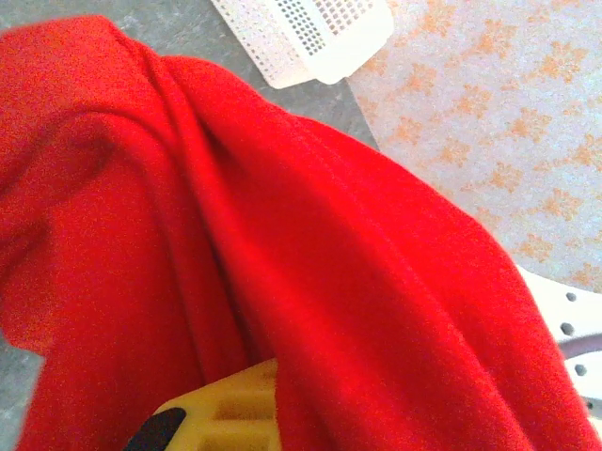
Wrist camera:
Input: Point to the basket, then give the depth in metres.
Output: (320,38), 0.62 meters
Input: camera to point (527,142) distance pls
A rough figure will do. Reply in plain English.
Output: Point (527,142) sits about 0.58 meters away.
